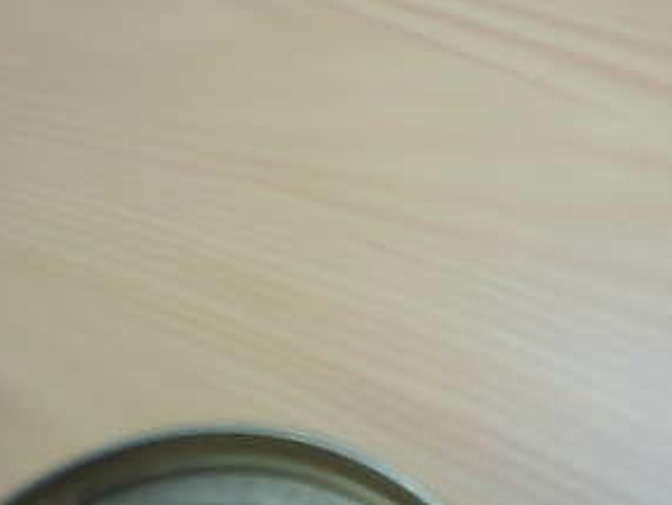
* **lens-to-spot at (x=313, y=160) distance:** 27.4 centimeters.
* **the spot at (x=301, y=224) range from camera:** 25.8 centimeters.
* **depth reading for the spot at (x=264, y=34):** 32.5 centimeters.
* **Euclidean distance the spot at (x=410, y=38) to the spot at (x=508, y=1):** 2.9 centimeters.
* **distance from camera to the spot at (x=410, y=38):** 30.0 centimeters.
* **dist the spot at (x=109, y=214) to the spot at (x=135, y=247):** 1.8 centimeters.
